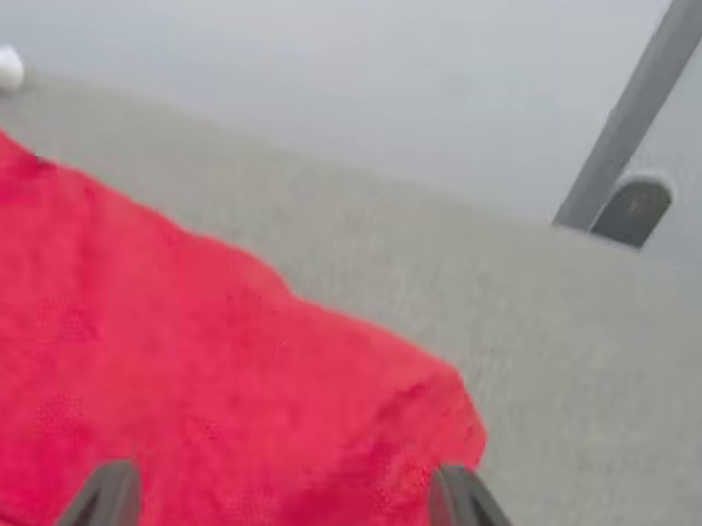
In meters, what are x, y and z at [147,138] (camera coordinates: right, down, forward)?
(-0.094, -0.057, 0.341)

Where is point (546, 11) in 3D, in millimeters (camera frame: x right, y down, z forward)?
(118, -153, 485)

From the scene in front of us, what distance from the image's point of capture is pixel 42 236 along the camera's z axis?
0.814ft

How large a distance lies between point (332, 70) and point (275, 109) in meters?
0.06

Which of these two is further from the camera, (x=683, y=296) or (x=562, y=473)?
(x=683, y=296)

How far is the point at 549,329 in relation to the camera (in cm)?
30.5

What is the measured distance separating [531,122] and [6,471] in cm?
43.9

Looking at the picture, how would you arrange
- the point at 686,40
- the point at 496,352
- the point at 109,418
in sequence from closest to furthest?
the point at 109,418, the point at 496,352, the point at 686,40

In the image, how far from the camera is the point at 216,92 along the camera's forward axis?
575 mm

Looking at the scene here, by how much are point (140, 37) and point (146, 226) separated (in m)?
0.35

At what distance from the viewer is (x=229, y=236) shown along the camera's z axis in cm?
30.3

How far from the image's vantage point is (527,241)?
341mm

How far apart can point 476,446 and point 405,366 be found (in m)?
0.03

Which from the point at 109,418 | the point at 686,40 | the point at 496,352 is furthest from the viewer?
the point at 686,40

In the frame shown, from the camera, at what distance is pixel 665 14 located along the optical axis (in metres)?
0.47

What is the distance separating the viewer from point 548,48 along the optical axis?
19.70 inches

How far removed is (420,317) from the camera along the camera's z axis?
0.29 metres

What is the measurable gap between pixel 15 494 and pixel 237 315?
8.6 cm

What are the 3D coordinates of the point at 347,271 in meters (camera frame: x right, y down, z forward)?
(-0.002, 0.004, 0.303)

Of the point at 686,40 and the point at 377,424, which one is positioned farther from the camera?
the point at 686,40

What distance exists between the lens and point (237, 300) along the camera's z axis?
239 mm

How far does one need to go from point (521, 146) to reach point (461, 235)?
0.24 meters

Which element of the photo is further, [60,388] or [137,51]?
[137,51]
